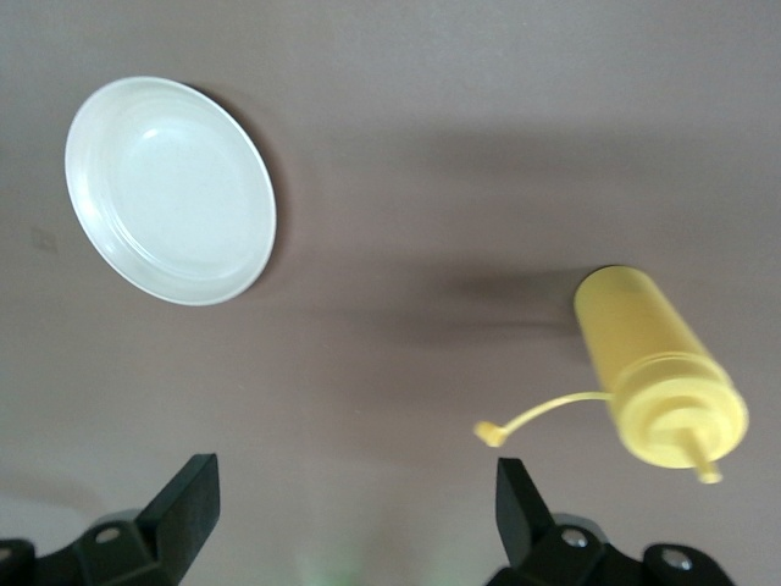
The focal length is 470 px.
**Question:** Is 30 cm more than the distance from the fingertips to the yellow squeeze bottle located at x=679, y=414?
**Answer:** Yes

